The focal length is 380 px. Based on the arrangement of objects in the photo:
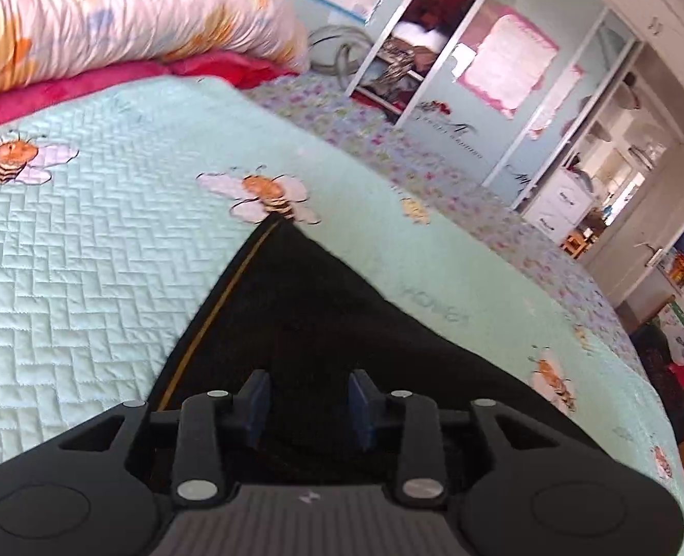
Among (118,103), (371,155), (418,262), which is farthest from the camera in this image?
(371,155)

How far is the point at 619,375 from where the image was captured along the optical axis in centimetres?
86.7

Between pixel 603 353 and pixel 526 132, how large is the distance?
1711 mm

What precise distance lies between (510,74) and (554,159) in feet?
2.053

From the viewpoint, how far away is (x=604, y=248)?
2870 millimetres

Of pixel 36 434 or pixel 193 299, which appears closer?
pixel 36 434

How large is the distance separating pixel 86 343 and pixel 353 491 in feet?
0.797

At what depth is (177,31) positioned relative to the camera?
1.658 ft

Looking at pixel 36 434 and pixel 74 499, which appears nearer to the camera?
pixel 74 499

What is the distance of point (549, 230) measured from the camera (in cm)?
235.6

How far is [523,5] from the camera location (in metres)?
1.661

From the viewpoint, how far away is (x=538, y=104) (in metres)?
1.989

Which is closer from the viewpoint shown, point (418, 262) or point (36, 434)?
point (36, 434)

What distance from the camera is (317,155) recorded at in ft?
2.338

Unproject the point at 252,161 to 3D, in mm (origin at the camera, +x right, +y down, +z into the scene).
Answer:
(-135, -180, 555)

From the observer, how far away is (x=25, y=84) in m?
0.303

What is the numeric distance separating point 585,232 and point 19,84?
4.276 meters

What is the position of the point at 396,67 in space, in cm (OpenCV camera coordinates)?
(36.2, -131.3, 211.1)

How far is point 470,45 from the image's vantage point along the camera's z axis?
1.882m

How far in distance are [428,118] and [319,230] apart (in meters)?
1.993

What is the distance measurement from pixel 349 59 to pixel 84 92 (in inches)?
79.70

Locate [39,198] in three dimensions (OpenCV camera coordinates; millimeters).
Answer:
(-286, -79, 273)

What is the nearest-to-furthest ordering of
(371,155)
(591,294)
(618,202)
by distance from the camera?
(371,155) < (591,294) < (618,202)
